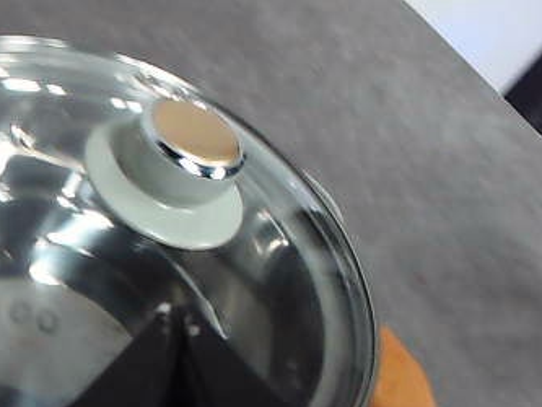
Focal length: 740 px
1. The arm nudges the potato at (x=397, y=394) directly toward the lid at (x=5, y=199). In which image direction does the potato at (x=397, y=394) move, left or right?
Left
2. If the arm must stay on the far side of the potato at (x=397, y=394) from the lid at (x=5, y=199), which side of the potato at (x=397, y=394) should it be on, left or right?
Right
